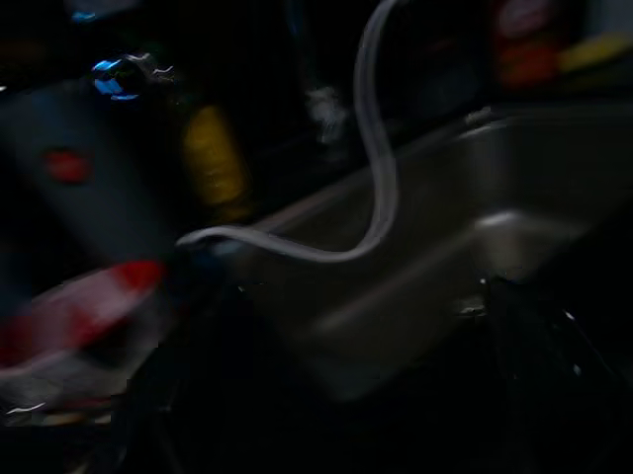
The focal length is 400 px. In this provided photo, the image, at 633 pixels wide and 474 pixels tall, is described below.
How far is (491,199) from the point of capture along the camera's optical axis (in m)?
0.717

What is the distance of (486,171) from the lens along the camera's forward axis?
2.289 ft

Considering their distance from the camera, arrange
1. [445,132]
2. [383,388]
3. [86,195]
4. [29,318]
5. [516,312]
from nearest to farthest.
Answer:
[516,312] < [383,388] < [29,318] < [86,195] < [445,132]

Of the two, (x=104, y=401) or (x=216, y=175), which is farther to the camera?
(x=216, y=175)

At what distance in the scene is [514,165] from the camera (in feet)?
2.212

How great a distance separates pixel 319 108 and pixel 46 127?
36.8cm

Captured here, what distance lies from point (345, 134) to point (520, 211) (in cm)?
33.6

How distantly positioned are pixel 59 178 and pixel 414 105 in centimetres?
58.1

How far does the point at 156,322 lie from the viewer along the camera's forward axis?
10.92 inches

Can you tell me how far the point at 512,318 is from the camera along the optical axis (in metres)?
0.088

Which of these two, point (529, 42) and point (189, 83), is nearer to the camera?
point (189, 83)

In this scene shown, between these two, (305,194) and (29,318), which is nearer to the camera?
(29,318)

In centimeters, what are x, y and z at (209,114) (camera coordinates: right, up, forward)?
(-15.8, 17.3, 57.0)

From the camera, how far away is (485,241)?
0.714 meters

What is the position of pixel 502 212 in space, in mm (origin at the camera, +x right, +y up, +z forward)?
(327, 41, 718)

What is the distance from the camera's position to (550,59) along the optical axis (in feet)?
2.179

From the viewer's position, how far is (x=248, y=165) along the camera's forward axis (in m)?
0.656

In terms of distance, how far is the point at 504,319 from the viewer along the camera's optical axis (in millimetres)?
91

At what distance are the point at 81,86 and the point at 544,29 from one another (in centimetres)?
68.0

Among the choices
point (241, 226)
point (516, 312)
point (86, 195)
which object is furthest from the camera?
point (241, 226)

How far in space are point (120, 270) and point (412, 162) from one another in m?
0.481

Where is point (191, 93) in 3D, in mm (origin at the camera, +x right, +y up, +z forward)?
(-177, 195, 549)

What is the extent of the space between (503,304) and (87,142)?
0.490 m
